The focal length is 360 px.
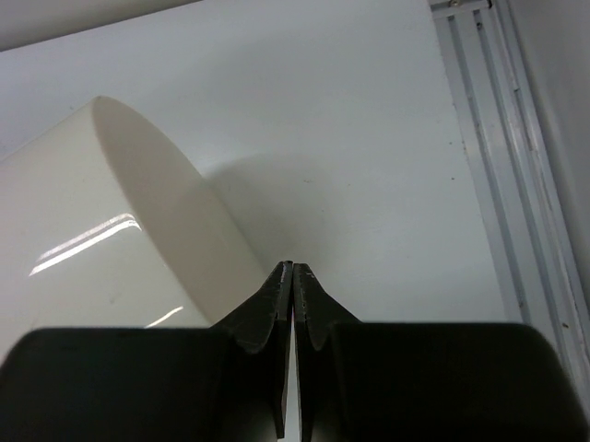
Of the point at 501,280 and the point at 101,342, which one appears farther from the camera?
the point at 501,280

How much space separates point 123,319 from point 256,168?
27.2 cm

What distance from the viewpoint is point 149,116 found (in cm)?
42.7

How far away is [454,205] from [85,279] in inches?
14.18

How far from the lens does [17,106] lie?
0.441 meters

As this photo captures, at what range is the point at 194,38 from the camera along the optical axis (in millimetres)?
429

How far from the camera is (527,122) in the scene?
41.7 cm

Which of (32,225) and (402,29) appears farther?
(402,29)

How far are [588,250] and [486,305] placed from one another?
129 mm

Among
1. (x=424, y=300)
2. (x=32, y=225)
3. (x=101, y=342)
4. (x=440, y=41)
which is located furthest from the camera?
(x=440, y=41)

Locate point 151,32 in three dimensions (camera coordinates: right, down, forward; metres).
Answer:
(-0.169, -0.226, 0.434)

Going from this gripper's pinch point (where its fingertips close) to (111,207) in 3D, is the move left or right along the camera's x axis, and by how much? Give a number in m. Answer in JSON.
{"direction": "left", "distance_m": 0.084}

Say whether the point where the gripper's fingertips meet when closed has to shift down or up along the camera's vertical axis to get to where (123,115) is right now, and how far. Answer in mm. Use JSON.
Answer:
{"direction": "up", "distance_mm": 85}

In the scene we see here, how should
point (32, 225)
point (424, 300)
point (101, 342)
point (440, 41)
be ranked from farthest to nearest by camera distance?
point (440, 41), point (424, 300), point (32, 225), point (101, 342)

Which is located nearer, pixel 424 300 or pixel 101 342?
pixel 101 342

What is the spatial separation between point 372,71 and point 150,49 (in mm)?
265

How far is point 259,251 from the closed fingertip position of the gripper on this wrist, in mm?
262

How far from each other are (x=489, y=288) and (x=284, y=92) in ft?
1.032

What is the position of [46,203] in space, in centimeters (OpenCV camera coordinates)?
(-11.8, -0.8, 17.3)

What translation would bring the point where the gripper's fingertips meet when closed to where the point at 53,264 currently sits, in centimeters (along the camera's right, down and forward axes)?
(-11.1, 0.0, 1.8)

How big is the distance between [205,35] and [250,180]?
184 mm

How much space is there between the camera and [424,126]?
0.404 metres

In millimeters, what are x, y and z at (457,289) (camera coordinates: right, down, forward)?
(179, 76, 391)

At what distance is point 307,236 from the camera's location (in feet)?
1.332

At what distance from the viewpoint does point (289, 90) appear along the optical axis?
41.7 cm

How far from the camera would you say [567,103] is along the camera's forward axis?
15.16 inches

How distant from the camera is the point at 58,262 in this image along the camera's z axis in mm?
167
